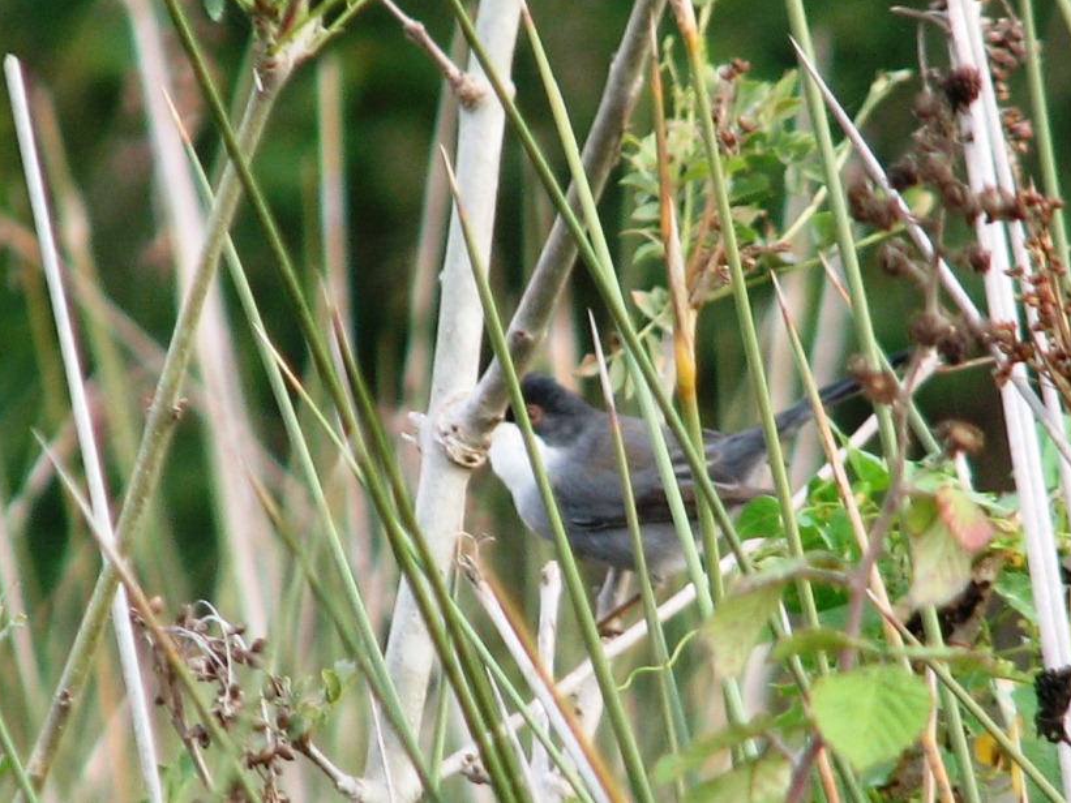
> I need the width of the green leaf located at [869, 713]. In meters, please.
Approximately 0.033 m.
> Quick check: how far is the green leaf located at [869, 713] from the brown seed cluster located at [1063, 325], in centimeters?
It comes to 14.6 cm.
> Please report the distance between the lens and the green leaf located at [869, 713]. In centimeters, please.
Close to 67.0 cm.
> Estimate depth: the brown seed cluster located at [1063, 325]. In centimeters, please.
It's about 73.7 cm away.
